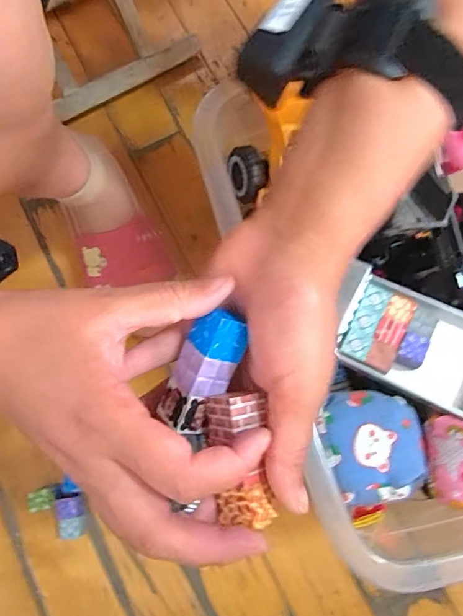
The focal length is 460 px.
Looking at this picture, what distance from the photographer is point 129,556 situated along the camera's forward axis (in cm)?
49.4

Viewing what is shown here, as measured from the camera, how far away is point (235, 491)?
0.688 ft

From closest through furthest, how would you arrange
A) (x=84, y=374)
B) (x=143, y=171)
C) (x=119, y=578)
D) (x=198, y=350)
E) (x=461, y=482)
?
1. (x=84, y=374)
2. (x=198, y=350)
3. (x=461, y=482)
4. (x=119, y=578)
5. (x=143, y=171)

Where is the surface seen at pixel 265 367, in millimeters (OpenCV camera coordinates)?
(15, 26, 204)

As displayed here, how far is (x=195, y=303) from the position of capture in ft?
0.683

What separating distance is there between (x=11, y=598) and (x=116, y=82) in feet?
2.031

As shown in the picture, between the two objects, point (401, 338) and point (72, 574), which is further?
point (72, 574)

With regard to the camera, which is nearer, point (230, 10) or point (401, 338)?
point (401, 338)

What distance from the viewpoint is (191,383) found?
0.215 meters

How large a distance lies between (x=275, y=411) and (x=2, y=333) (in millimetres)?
123

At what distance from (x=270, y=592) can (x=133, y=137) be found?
566 mm

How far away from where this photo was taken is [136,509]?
18.5 cm

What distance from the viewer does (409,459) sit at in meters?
0.334

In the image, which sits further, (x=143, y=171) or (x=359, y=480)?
(x=143, y=171)

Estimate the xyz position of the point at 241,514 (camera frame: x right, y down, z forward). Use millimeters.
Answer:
(5, 93, 207)

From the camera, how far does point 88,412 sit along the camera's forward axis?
0.183m

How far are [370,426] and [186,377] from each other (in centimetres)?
18.3

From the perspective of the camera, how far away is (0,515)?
0.508 meters

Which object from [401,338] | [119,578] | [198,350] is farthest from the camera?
[119,578]

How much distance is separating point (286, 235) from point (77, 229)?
15.36 inches

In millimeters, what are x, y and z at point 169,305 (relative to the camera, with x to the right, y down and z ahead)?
(-28, -1, 206)

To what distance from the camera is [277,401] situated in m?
0.200

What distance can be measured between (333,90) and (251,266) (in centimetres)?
8.7
